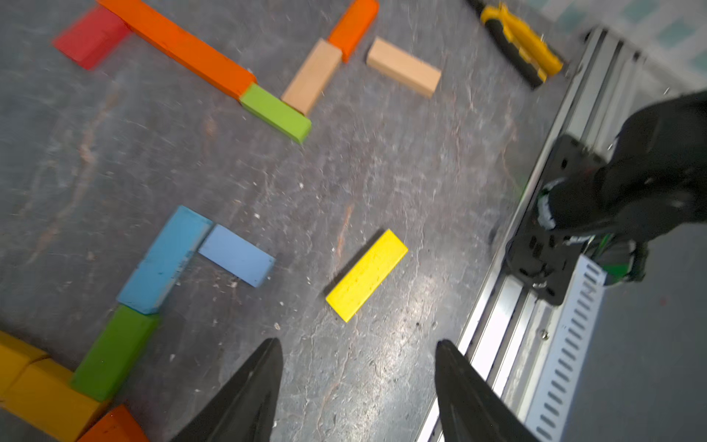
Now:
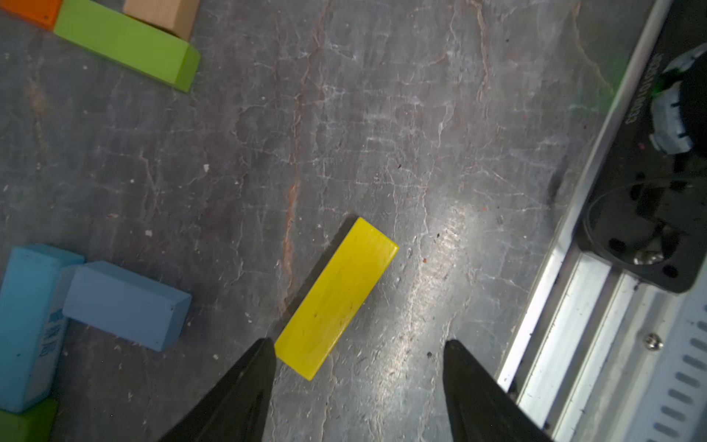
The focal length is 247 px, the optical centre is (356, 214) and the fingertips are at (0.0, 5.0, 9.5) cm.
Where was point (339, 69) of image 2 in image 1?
[384, 151]
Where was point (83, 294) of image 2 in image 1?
[216, 241]
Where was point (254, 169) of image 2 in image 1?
[329, 192]
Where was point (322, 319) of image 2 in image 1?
[359, 284]
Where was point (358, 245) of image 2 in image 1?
[386, 244]
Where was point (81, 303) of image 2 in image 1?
[212, 247]
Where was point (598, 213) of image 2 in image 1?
[514, 252]
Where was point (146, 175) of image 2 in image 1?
[264, 182]
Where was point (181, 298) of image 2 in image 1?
[271, 258]
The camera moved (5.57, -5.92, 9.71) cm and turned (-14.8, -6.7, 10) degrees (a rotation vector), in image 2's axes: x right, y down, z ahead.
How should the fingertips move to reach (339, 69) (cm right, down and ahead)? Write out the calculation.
Same point in image 1: (384, 151)
Lens distortion: small
Corrected for the turn = (384, 151) rotated by (14.8, 6.7, -10) degrees = (400, 67)
Parallax in x = 400 − 339 = 61 px
Pixels from centre = 400 − 356 = 44 px
Depth = (focal length × move right − pixels from centre × move ahead) ÷ parallax = (247 × 5.57 − 44 × 9.71) ÷ 61 = (1375.79 − 427.24) ÷ 61 = 948.55 ÷ 61 = 15.5 cm
Right of the camera ≈ -1.1 cm
Down from the camera ≈ -8.4 cm
From the fingertips = (right, down, depth) − fingertips = (-1.1, -8.4, 15.5) − (0.0, 5.0, 9.5) = (-1.1, -13.4, 6.0) cm
Between the fingers? no
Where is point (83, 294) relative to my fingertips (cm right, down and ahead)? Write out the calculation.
Same point in image 1: (216, 241)
Lens distortion: small
Corrected for the turn = (216, 241) rotated by (14.8, 6.7, -10) degrees = (254, 198)
Parallax in x = 254 − 83 = 171 px
Pixels from centre = 254 − 356 = -102 px
Depth = (focal length × move right − pixels from centre × move ahead) ÷ parallax = (247 × 5.57 − (-102) × 9.71) ÷ 171 = (1375.79 − (-990.42)) ÷ 171 = 2366.21 ÷ 171 = 13.8 cm
Right of the camera ≈ -15.3 cm
Down from the camera ≈ 4.2 cm
From the fingertips = (right, down, depth) − fingertips = (-15.3, 4.2, 13.8) − (0.0, 5.0, 9.5) = (-15.3, -0.8, 4.3) cm
Between the fingers? no
